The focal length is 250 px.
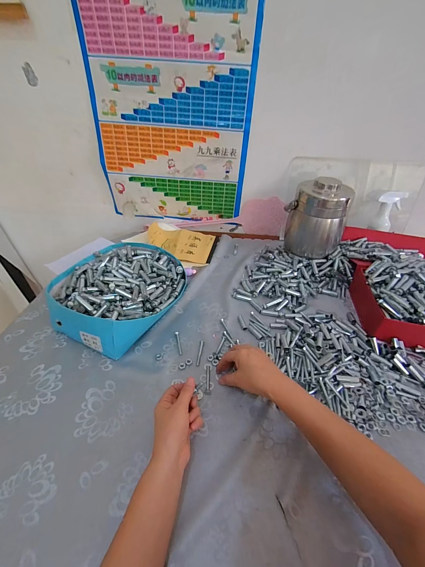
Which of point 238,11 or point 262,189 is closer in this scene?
point 238,11

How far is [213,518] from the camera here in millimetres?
321

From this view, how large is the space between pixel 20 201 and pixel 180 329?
88.7 cm

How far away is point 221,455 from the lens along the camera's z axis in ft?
1.222

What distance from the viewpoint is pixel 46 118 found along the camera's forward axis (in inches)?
29.99

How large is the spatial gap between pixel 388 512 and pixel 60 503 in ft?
1.321

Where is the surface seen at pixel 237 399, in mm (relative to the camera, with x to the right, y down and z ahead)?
(45, 208, 443)

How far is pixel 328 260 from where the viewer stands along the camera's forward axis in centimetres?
72.1

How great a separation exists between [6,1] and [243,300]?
923 millimetres

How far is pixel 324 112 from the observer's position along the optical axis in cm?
69.7

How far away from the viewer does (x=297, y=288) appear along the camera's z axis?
25.62 inches

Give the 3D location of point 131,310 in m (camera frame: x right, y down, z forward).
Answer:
(-0.172, 0.058, 0.527)

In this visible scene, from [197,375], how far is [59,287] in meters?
0.373

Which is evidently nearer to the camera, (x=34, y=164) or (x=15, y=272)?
(x=34, y=164)

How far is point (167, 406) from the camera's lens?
1.194ft

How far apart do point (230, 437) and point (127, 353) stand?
0.258 metres

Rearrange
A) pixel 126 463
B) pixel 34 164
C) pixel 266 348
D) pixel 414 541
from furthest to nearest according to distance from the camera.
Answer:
pixel 34 164
pixel 266 348
pixel 126 463
pixel 414 541

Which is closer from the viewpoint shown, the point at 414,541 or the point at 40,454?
the point at 414,541

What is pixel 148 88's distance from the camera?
681 mm

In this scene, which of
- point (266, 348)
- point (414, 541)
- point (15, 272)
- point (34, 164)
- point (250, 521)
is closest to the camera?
point (414, 541)

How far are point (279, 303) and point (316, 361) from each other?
0.175 m

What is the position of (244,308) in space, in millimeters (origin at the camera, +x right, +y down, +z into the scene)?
(78, 62, 613)

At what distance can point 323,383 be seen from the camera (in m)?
0.447
